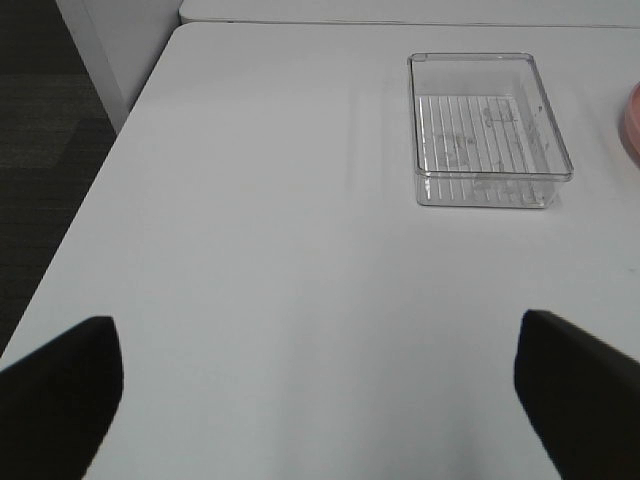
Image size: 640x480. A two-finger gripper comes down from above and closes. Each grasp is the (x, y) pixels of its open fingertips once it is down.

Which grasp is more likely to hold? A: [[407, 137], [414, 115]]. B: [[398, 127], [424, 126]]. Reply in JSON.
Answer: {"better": "B", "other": "too_narrow"}

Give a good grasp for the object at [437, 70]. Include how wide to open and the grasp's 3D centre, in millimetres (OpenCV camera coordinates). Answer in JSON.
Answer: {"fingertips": [[399, 129], [424, 130]], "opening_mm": 26, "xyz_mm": [98, -92, 517]}

